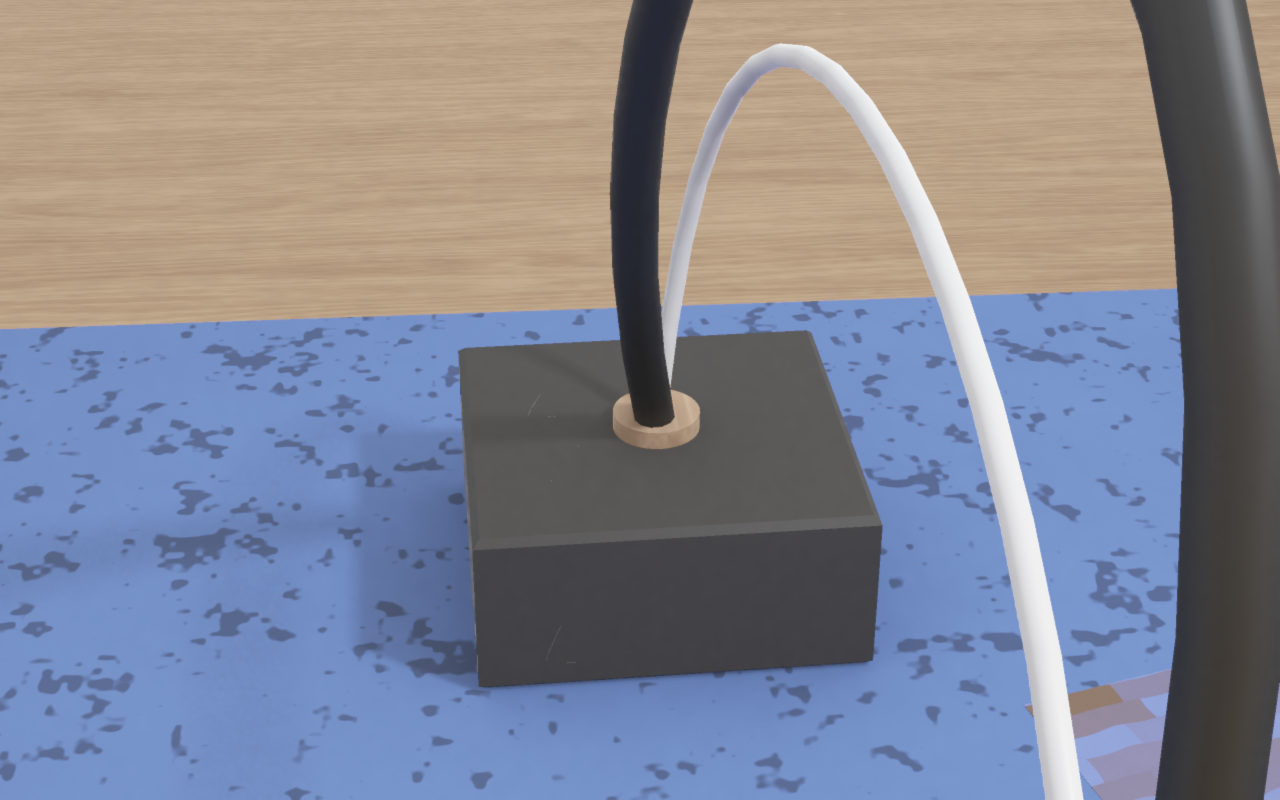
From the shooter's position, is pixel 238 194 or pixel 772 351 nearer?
pixel 772 351

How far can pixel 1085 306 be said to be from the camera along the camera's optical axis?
2.439 feet

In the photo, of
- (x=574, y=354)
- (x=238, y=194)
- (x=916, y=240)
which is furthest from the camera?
(x=238, y=194)

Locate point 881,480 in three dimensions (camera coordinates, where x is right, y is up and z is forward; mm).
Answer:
(74, -25, 647)

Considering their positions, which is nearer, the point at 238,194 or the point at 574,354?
the point at 574,354

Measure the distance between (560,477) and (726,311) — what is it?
0.637 ft

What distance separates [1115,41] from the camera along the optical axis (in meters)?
3.431

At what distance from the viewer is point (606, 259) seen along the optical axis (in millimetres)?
2759

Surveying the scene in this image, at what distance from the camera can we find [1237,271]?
0.214m

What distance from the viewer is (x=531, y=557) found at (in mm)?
537

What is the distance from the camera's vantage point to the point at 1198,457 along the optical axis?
21.6cm

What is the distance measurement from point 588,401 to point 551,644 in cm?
7.6

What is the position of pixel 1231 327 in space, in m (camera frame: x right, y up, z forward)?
(0.060, 0.007, 0.214)

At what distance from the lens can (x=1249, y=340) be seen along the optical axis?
0.213 metres

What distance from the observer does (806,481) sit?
0.558 m

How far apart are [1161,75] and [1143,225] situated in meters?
2.709

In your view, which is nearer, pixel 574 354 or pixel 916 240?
pixel 916 240

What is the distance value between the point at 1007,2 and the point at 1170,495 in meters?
3.065

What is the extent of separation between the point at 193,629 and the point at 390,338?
0.169 m

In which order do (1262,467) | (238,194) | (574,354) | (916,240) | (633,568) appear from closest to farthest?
(1262,467), (916,240), (633,568), (574,354), (238,194)

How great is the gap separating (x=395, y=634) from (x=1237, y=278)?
15.54 inches

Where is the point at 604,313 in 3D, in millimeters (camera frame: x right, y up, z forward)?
(-12, 30, 739)

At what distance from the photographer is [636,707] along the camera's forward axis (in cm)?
55.3
